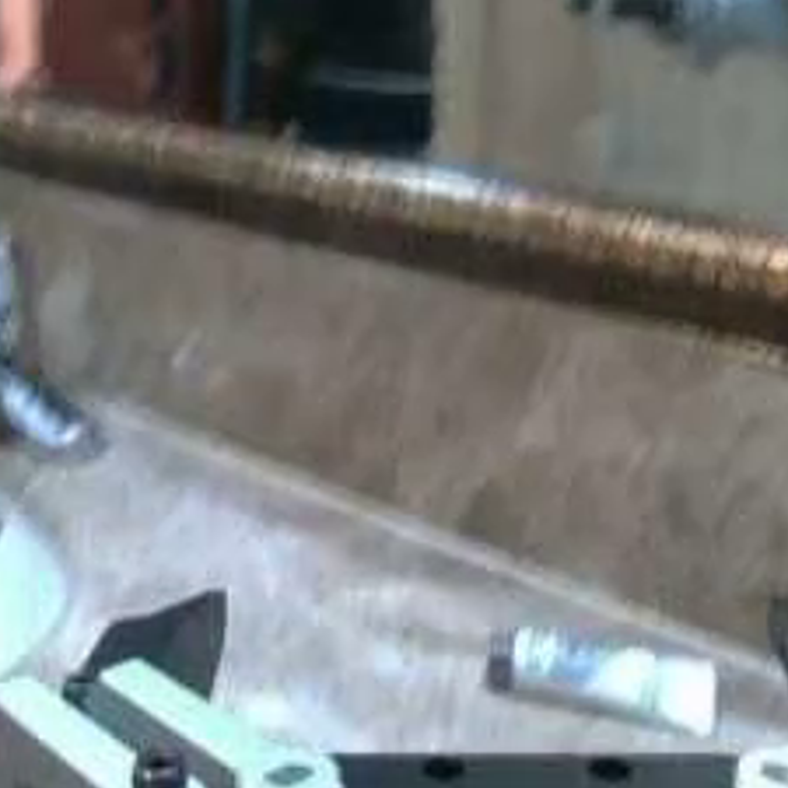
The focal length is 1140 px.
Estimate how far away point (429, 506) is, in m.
0.747
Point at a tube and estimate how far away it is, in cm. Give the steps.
Position in the image: (600, 681)
Endpoints: (488, 654), (714, 700)
Size in pixels = √((714 - 488)² + (700 - 654)²) = 231 px
Actual size ≈ 11.9 cm
Depth = focal length × actual size / size in pixels = 1140 × 11.9 / 231 = 58.7 cm
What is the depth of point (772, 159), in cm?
304.7
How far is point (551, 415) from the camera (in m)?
0.686
